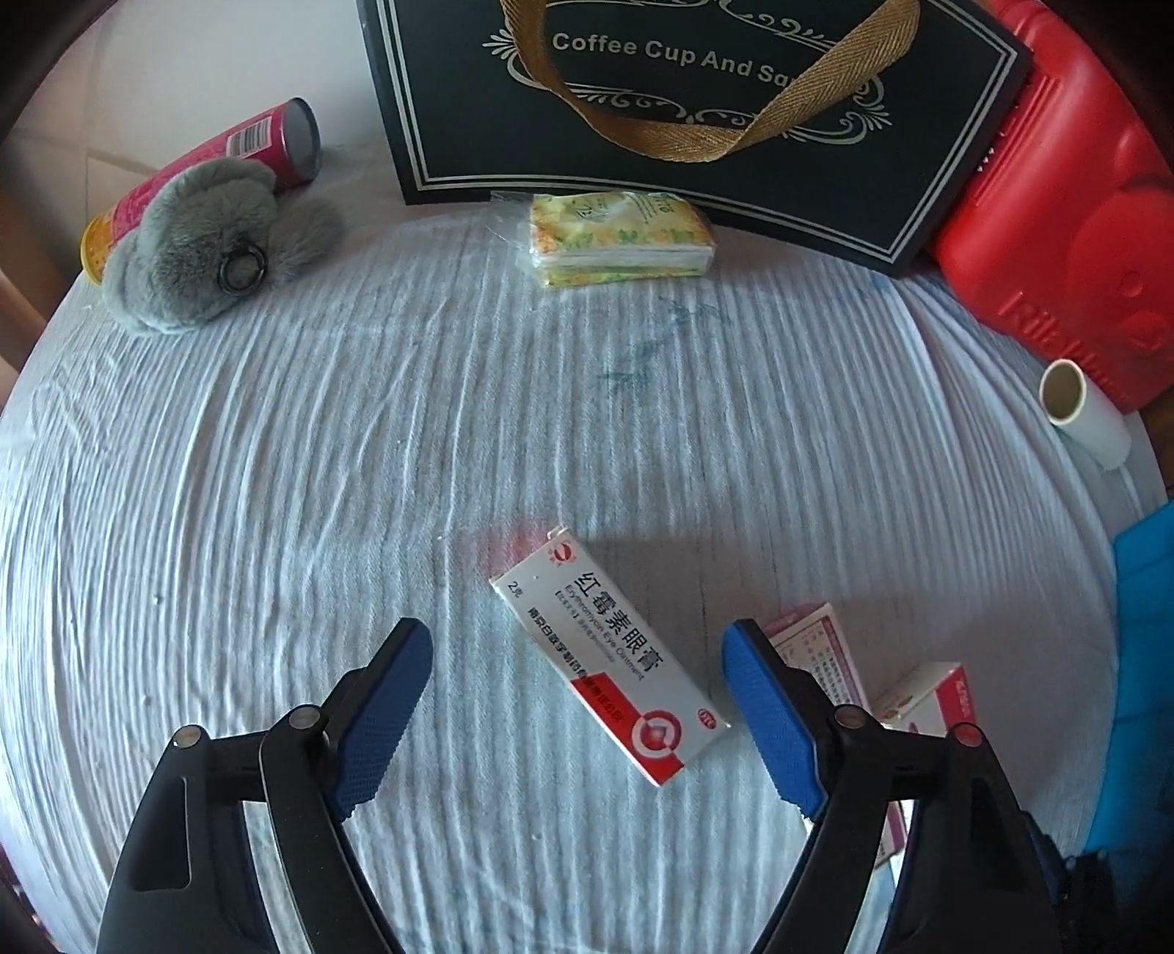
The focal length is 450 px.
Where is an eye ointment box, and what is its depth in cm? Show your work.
Pixel: (610, 654)
Edge pixels: (572, 687), (648, 624)
Apparent span = √((648 − 572)² + (687 − 624)²) = 99 px
True span ≈ 2.6 cm
Distance from the camera = focal length × true span / apparent span = 450 × 2.6 / 99 = 11.8 cm
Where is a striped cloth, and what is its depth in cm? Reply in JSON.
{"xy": [293, 478], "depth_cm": 14.4}
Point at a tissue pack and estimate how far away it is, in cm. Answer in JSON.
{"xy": [621, 239], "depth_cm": 15.7}
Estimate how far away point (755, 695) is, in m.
0.094
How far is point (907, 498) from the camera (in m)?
0.150
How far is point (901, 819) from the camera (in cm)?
8.9
